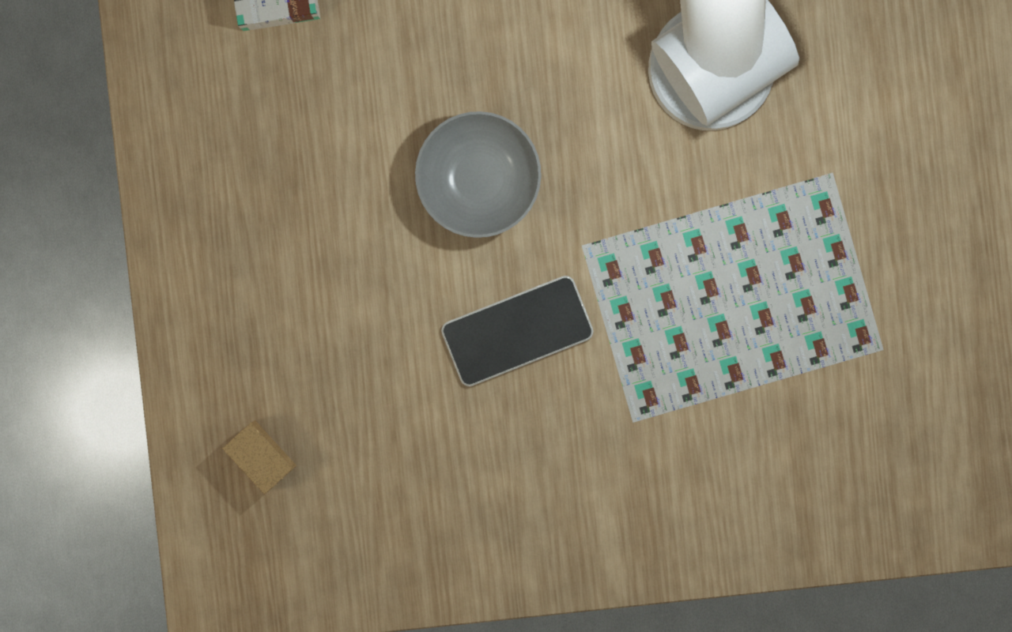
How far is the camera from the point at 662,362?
1.855 meters

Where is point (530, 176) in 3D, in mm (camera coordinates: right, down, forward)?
(27, -156, 1823)

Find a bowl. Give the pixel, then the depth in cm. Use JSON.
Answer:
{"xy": [477, 174], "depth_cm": 184.7}

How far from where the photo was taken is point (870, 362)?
1855 millimetres

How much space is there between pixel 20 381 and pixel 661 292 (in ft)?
4.540

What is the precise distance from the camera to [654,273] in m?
1.853

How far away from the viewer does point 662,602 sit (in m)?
1.861

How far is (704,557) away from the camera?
1.859m

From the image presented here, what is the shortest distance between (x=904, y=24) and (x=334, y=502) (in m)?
0.846

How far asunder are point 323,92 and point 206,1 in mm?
168

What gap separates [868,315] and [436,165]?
1.706 feet

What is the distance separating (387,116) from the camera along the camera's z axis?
1849 mm

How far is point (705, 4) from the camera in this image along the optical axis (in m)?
1.487

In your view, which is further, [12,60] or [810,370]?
[12,60]

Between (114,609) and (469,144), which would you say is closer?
(469,144)

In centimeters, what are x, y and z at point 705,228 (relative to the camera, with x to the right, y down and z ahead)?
(22.7, -9.9, 185.1)

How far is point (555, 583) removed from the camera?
186.0 centimetres

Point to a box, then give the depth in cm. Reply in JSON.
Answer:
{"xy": [259, 457], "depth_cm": 182.2}
